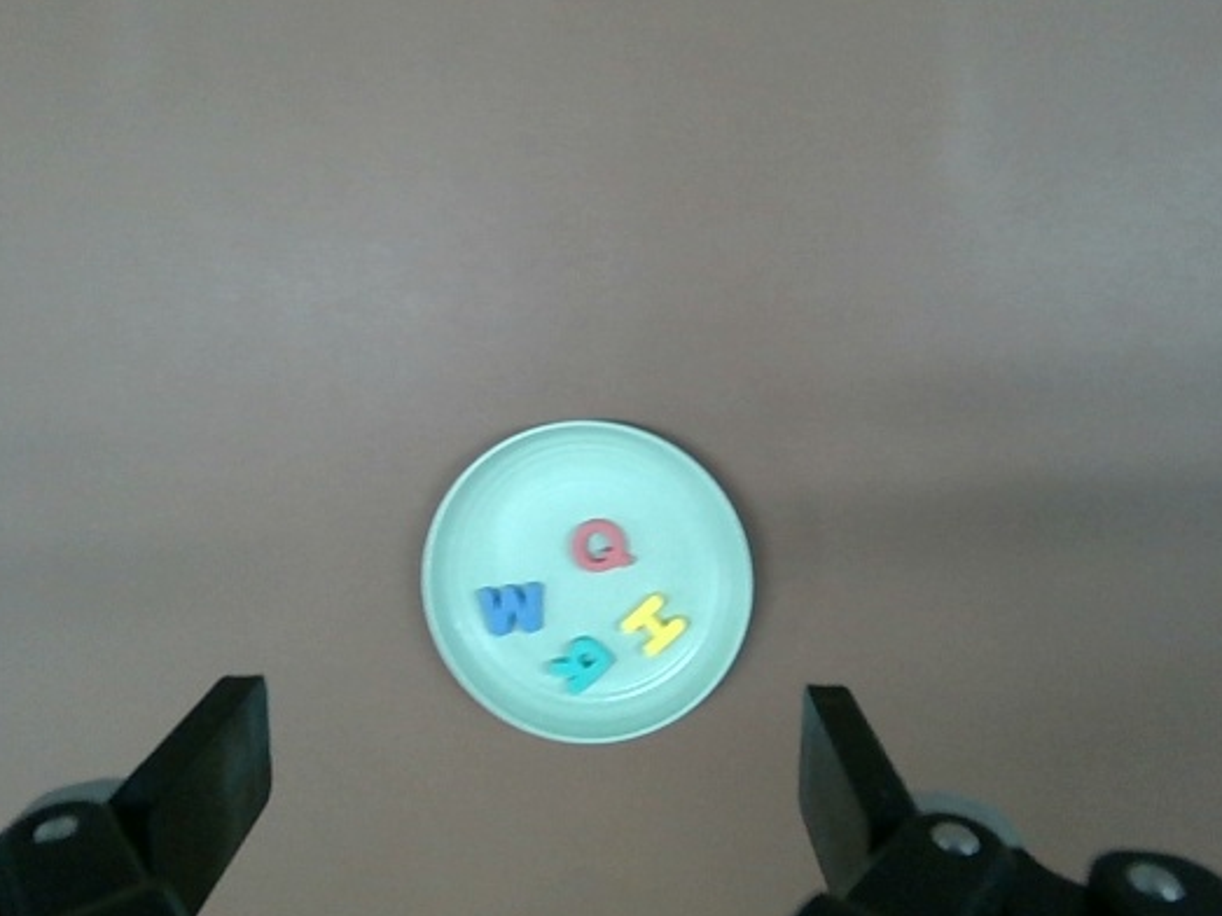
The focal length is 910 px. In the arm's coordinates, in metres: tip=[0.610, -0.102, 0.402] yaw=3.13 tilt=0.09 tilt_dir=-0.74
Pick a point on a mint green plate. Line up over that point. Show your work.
Mint green plate: pixel (531, 590)
Where the gripper would land: (622, 469)
Offset right in the picture ~ -0.059 m
Offset up in the picture ~ -0.076 m
Picture right, in the arm's axes = (cos(yaw), sin(yaw)) = (cos(3.13), sin(3.13)) = (-1.000, 0.012)
Picture up, in the arm's axes = (-sin(yaw), cos(yaw)) = (-0.012, -1.000)
Move = offset right * picture right + offset up * picture up = -0.059 * (-1.000, 0.012) + (-0.076) * (-0.012, -1.000) = (0.060, 0.075) m
New position = tip + move = (0.610, -0.102) + (0.060, 0.075) = (0.670, -0.027) m
Distance to move = sqrt(0.060**2 + 0.075**2) = 0.096 m
Lined up to begin with (within 0.02 m)? 0.096 >= 0.02, so no
